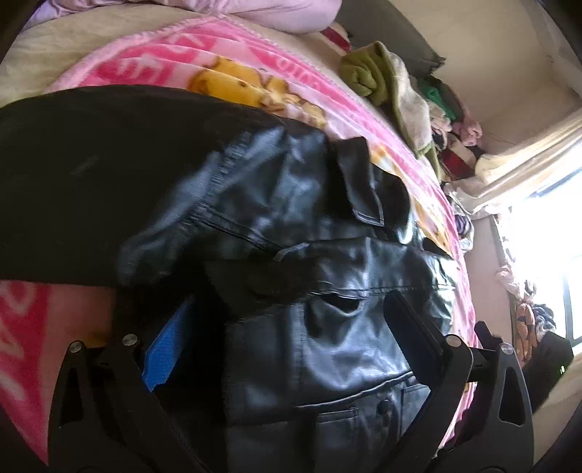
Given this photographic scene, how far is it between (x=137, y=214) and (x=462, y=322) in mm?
680

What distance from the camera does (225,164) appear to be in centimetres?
13.9

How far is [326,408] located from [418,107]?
990 millimetres

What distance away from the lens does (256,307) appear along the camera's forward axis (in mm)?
103

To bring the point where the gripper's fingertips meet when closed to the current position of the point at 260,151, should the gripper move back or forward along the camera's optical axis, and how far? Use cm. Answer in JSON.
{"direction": "forward", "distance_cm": 3.0}

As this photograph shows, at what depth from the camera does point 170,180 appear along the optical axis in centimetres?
11.0

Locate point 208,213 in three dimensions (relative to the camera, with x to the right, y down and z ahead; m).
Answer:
(-0.051, -0.011, 0.133)

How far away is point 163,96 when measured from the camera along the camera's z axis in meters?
0.14

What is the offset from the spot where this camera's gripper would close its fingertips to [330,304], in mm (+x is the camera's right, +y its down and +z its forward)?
(25, 10, 1)

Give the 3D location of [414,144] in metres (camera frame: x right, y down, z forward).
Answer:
(0.476, -0.333, 0.721)

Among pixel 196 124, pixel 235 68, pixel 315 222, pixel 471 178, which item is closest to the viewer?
pixel 196 124

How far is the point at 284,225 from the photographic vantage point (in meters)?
0.17

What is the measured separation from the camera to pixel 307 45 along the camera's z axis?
61.0 centimetres

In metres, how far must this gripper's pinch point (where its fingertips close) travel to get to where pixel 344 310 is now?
0.04

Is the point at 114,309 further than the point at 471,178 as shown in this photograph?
No

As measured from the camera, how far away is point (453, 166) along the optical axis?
4.630 ft

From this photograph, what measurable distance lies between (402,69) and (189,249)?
0.91 meters

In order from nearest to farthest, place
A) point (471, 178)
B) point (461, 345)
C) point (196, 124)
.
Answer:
point (461, 345)
point (196, 124)
point (471, 178)

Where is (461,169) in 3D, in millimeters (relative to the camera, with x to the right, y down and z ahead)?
(1431, -522, 1427)

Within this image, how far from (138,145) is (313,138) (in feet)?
0.55

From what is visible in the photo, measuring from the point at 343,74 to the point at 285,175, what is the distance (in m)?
0.69

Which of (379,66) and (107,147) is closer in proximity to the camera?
(107,147)

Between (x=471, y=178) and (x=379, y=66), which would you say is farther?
(x=471, y=178)

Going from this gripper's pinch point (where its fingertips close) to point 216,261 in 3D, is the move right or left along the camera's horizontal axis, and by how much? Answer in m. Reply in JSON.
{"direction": "left", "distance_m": 0.041}

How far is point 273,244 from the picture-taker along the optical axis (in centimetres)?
16.3

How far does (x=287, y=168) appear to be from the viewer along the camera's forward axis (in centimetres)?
18.2

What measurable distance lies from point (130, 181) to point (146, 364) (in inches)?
3.64
